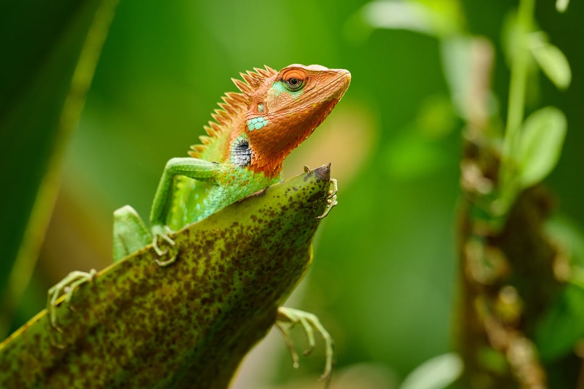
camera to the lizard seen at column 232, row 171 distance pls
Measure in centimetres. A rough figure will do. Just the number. 23
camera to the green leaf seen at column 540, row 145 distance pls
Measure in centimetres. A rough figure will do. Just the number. 30
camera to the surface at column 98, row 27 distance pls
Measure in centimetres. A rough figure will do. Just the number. 25
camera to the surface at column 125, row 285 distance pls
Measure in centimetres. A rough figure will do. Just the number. 20
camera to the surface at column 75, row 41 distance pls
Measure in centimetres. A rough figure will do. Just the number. 25
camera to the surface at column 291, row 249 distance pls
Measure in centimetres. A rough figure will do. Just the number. 19
